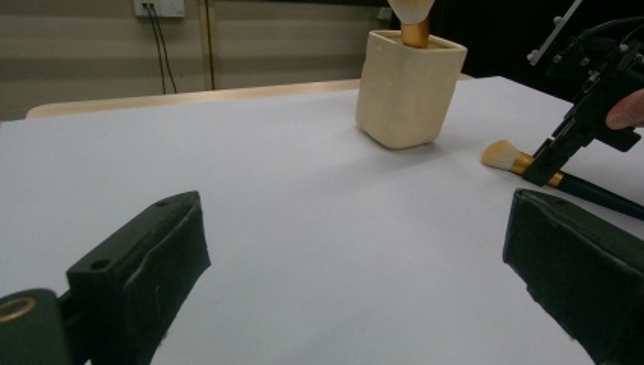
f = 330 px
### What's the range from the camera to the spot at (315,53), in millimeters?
About 1682 mm

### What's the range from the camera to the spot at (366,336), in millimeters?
About 179 mm

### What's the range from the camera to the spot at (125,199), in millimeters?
About 249 mm

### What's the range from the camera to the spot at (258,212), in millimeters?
About 255 mm

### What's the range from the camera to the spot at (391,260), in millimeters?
About 228 mm

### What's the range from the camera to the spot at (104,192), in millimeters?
About 253 mm

